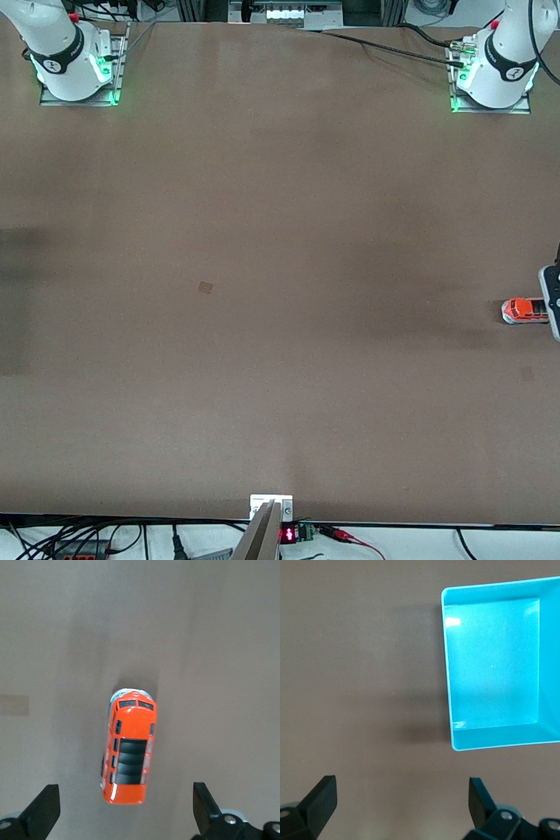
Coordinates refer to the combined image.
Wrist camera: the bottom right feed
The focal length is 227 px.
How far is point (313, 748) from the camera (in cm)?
57.6
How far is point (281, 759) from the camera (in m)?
0.582
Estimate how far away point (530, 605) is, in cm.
50.5
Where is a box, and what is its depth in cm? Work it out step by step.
Location: (555, 659)
Edge pixels: (506, 582), (518, 745)
Apparent span = √((518 - 506)² + (745 - 582)²) = 163 px
True span ≈ 31.8 cm
Depth = focal length × true span / apparent span = 227 × 31.8 / 163 = 44.3 cm
